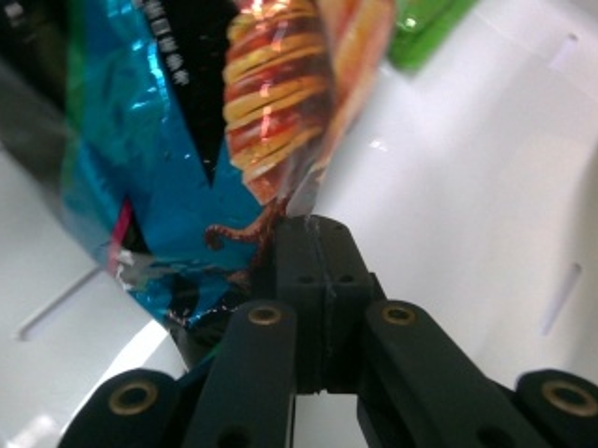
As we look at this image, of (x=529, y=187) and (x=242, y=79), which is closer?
(x=242, y=79)

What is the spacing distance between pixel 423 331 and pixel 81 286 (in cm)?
10.0

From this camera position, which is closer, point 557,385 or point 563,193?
point 557,385

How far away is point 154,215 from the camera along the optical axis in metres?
0.075

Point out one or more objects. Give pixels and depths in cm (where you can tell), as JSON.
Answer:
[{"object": "crisp bag", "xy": [154, 159]}, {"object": "tray", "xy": [481, 187], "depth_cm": 17.1}, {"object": "green packet", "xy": [425, 19]}]

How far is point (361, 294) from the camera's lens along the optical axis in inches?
3.04

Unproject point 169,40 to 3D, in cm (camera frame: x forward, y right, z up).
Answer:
(6.0, -2.0, 2.8)

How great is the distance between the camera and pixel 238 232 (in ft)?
0.276

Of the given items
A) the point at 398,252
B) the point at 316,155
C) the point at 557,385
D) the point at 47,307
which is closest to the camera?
the point at 557,385

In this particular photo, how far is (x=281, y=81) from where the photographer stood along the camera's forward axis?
7.2 cm

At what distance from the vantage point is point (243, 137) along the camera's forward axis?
73 millimetres

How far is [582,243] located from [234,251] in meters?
0.154

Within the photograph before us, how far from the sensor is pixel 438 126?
0.178 m

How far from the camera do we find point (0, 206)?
0.122m

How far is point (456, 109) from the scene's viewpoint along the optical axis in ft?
0.603

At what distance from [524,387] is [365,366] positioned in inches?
1.03

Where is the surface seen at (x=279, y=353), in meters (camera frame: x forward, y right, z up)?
(0.061, -0.003, -0.020)

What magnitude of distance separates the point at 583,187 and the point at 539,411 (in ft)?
0.537
